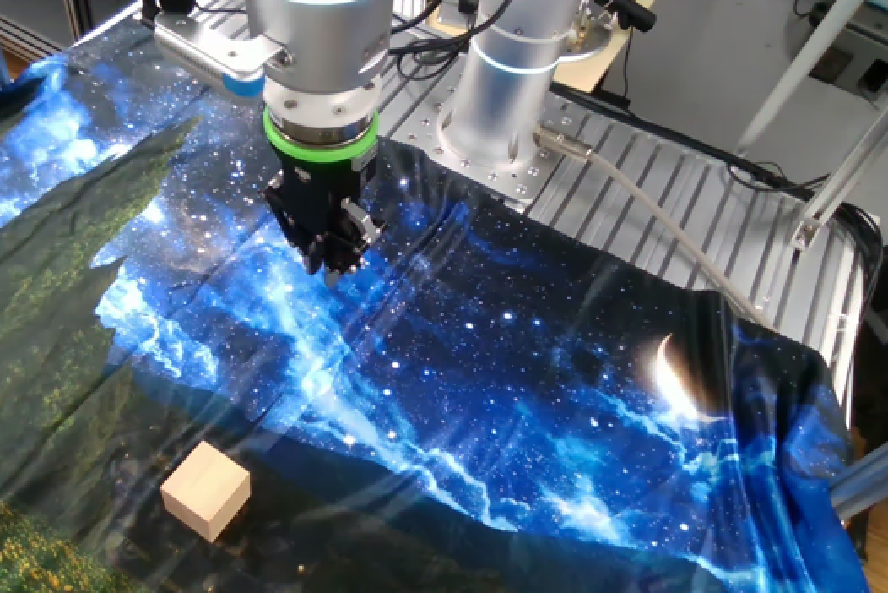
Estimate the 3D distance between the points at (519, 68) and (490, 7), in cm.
8.7
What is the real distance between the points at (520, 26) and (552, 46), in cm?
5.8
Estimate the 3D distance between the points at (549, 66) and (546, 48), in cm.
3.7
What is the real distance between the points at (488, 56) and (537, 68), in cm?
6.7
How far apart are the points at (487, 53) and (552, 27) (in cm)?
9.4
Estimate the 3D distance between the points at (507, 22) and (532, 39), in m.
0.039
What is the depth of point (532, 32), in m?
0.970
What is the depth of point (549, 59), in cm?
101.4
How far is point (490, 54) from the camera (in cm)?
101.9
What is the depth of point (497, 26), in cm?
98.5
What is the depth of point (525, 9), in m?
0.948
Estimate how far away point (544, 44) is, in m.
0.987
